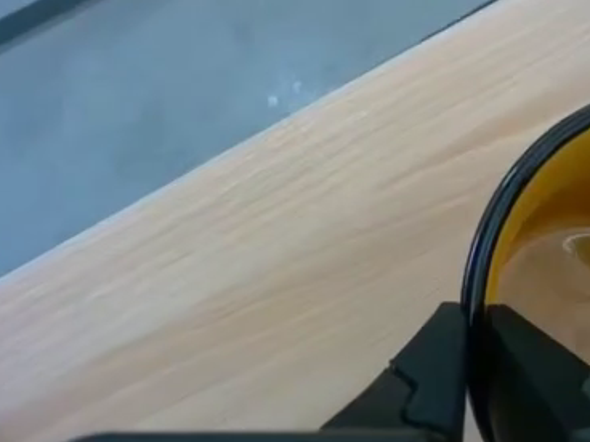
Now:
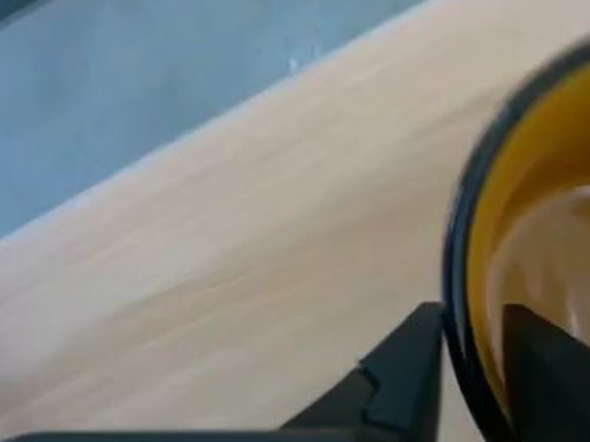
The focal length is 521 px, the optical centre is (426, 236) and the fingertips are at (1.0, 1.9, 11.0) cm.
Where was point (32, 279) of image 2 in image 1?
[17, 325]
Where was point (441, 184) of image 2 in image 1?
[420, 230]
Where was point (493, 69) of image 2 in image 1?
[462, 119]
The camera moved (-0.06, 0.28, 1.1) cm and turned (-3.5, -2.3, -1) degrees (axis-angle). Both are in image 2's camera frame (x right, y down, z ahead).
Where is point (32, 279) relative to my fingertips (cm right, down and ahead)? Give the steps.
In image 1: (17, 325)
Lens distortion: small
Corrected for the turn = (17, 325) rotated by (3.5, 2.3, 1) degrees = (52, 284)
Disparity in x = 52 - 32 = 20 px
Pixels from centre = 52 - 426 = -374 px
Depth = (focal length · move right - pixels from centre · move ahead) / disparity = (521 · (-0.06) - (-374) · 1.1) / 20 = (-31.26 - (-411.4)) / 20 = 380.14 / 20 = 19.0 cm
Right of the camera = (x - centre x) · depth / focal length = (32 - 426) · 19.0 / 521 = -14.4 cm
Down from the camera = (y - centre y) · depth / focal length = (279 - 236) · 19.0 / 521 = 1.6 cm
From the fingertips = (right, down, depth) - fingertips = (-14.4, 1.6, 19.0) - (1.0, 1.9, 11.0) = (-15.4, -0.3, 8.0) cm
Between the fingers? no
